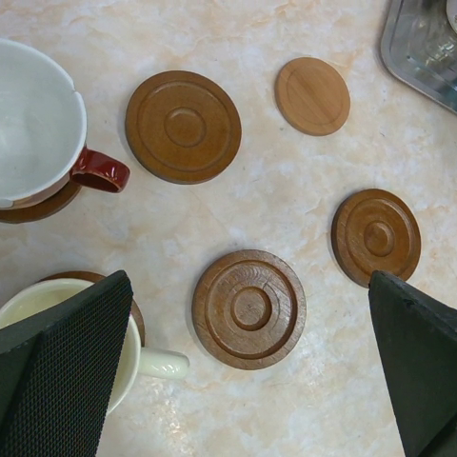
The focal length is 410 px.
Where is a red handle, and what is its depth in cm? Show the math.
Pixel: (101, 173)
Edge pixels: (75, 162), (126, 184)
Size in pixels = sqrt((126 - 75)^2 + (184 - 162)^2) = 56 px
Physical size: about 3.6 cm
Distance = focal length * physical size / size in pixels = 410 * 3.6 / 56 = 26.4 cm
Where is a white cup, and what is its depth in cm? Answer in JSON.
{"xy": [143, 361], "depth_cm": 26.9}
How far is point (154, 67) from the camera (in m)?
0.396
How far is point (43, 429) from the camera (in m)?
0.086
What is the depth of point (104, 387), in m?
0.121
